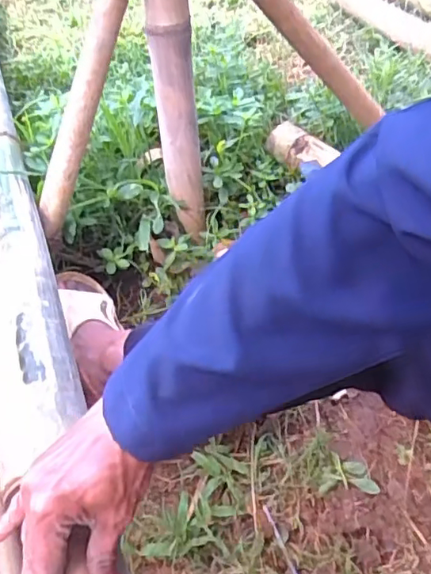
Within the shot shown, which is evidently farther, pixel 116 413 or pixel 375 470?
pixel 375 470

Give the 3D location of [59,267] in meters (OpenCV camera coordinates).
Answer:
(-0.238, -0.030, 0.830)

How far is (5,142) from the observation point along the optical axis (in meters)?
0.79

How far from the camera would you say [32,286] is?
1.923ft

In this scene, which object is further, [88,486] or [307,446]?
[307,446]

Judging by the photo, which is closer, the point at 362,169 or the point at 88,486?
the point at 362,169

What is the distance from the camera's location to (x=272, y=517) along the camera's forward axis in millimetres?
641

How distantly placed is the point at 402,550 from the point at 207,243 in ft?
1.58

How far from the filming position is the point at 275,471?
26.35 inches

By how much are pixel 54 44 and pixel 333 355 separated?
1148 mm

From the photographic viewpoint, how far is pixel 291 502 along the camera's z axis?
0.65 meters

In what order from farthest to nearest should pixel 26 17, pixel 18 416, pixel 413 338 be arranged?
pixel 26 17 → pixel 18 416 → pixel 413 338

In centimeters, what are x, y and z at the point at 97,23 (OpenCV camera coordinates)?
(-14.4, -32.3, 63.6)

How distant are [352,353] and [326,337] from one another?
2.5cm

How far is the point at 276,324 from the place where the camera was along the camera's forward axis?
0.35 m

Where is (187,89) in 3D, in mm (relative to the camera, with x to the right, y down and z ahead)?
(-38, -265, 705)

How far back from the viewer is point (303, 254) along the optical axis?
333 mm

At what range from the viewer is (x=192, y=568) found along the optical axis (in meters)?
0.60

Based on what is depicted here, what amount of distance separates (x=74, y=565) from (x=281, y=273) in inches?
9.62

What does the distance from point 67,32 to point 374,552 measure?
125.4 cm

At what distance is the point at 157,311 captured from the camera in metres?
0.82

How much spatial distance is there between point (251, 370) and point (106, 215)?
0.54 metres

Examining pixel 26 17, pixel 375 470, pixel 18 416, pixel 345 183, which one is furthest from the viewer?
pixel 26 17
